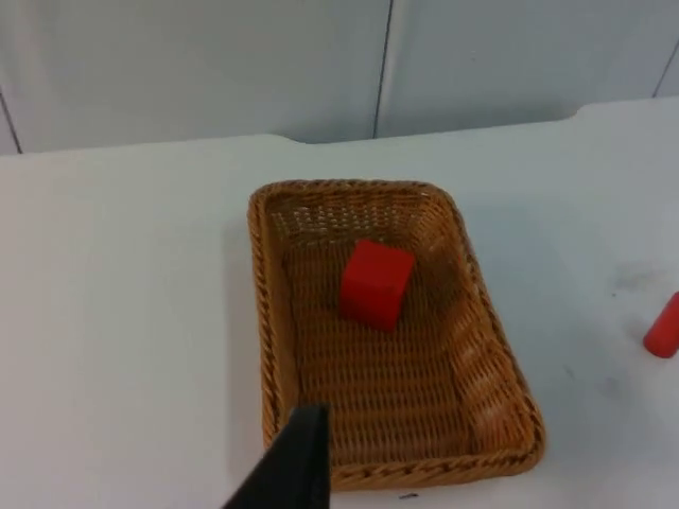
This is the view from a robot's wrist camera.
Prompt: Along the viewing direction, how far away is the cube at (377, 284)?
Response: 503 mm

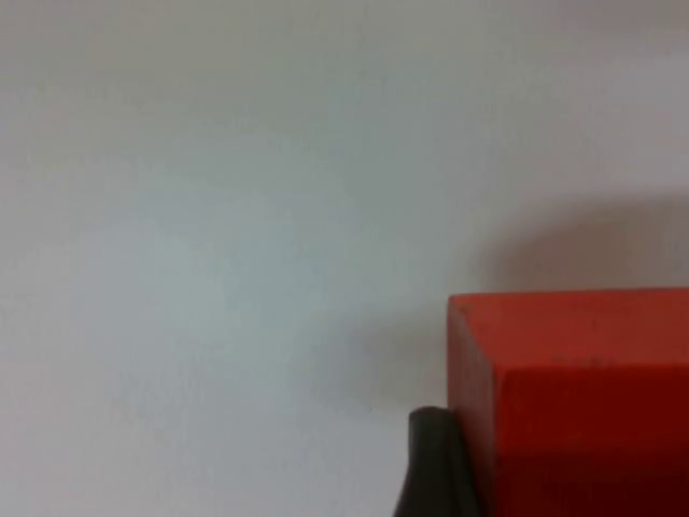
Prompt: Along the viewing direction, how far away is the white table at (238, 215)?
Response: 152 mm

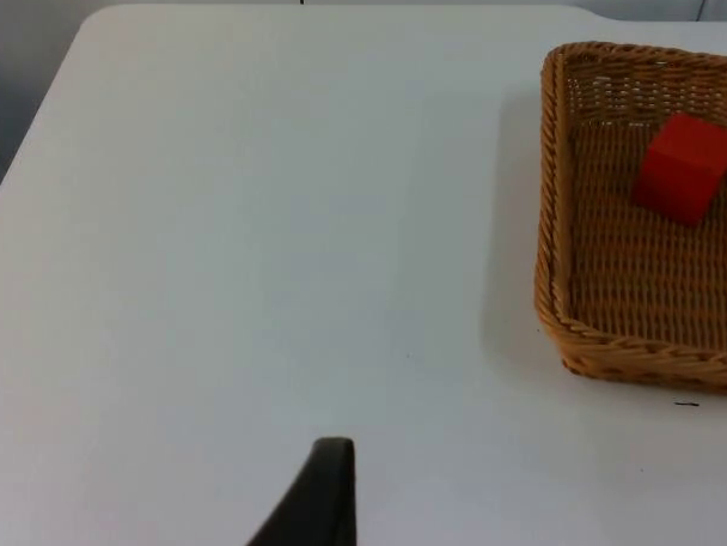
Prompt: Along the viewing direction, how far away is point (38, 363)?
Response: 461 mm

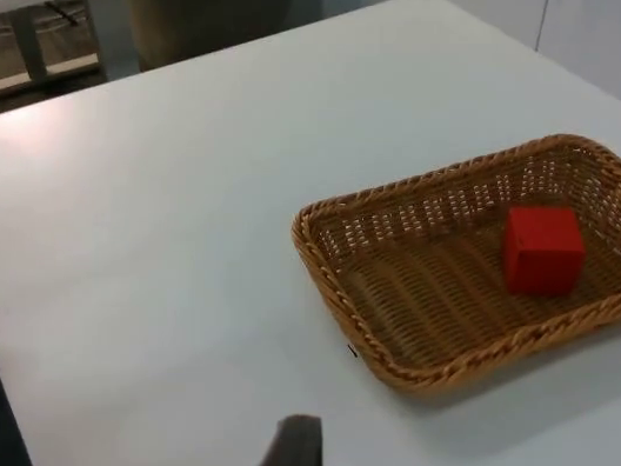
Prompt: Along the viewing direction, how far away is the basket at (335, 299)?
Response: 502 mm

